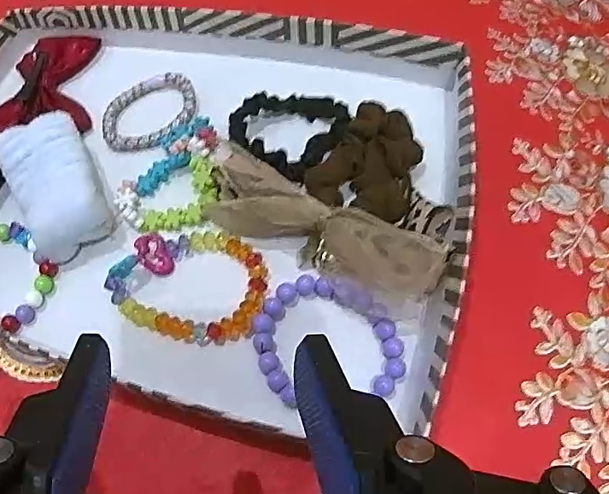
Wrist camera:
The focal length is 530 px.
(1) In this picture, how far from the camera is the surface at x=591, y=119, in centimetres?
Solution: It's roughly 30.8 cm from the lens.
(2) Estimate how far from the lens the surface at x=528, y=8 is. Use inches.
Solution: Close to 14.4 in.
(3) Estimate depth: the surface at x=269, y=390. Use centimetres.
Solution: That's 22.6 cm.
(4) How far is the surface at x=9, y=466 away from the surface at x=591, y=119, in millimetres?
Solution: Around 358 mm.
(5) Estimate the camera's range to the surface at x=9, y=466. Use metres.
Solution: It's 0.067 m away.
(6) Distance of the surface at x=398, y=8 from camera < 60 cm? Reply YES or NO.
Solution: YES
